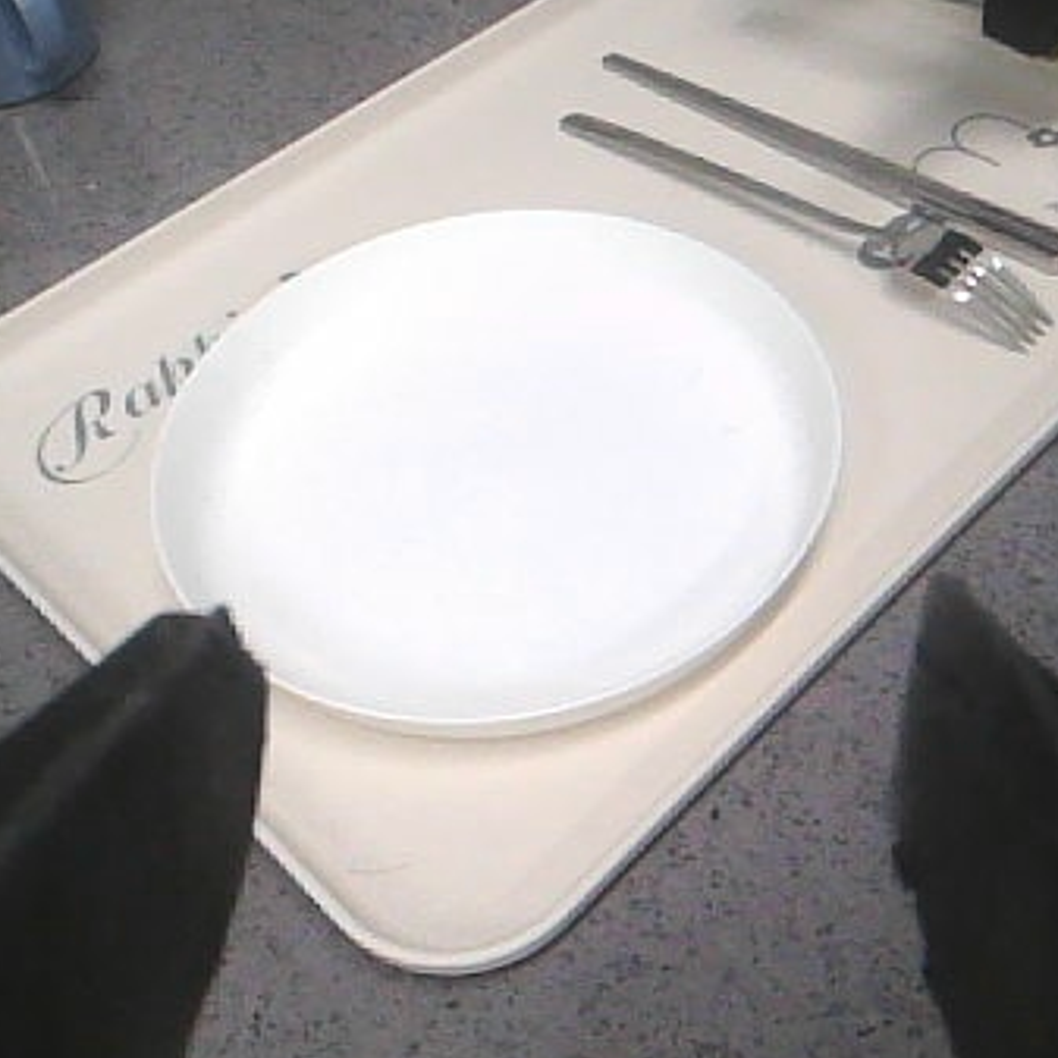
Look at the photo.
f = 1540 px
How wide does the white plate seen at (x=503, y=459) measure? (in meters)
0.184
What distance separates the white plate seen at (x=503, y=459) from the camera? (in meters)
0.426
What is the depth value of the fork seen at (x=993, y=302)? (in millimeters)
456
